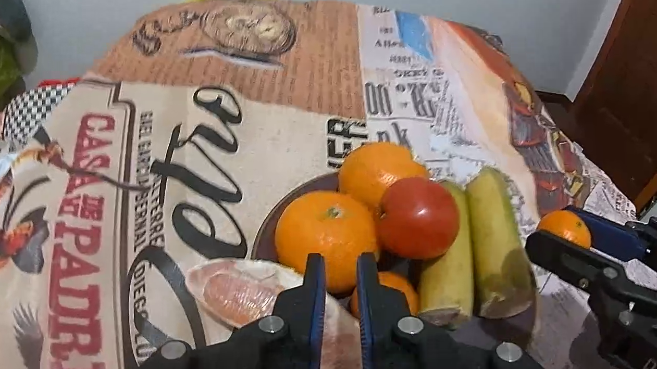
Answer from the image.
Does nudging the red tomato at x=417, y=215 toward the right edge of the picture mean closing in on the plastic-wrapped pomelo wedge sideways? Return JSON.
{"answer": "no"}
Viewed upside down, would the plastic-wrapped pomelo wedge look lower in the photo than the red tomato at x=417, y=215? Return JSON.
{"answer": "no"}
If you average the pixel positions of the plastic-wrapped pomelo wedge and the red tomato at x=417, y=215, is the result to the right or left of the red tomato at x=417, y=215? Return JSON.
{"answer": "left"}
